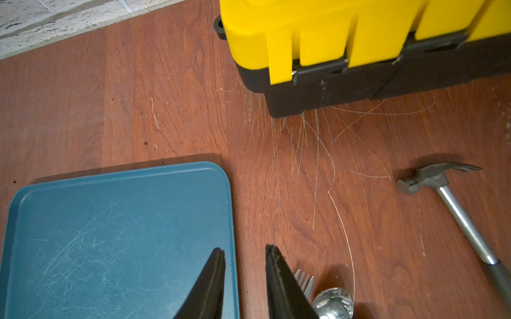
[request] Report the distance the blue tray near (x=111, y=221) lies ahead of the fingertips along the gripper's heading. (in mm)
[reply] 127 millimeters
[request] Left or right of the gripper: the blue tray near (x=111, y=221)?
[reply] left
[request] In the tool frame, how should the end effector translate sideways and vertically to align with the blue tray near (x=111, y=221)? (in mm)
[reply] 198 millimeters to the left; 102 millimeters down
